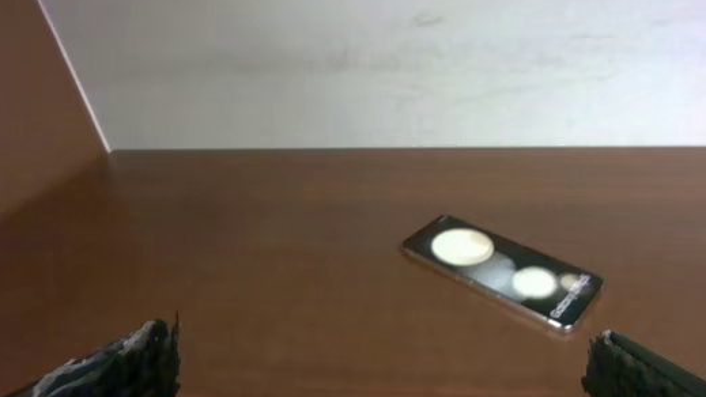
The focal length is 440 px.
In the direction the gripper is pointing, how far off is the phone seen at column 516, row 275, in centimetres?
23.5 cm

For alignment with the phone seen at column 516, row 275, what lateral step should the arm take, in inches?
Right 4.1 in

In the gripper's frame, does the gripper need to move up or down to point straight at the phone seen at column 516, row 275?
Down

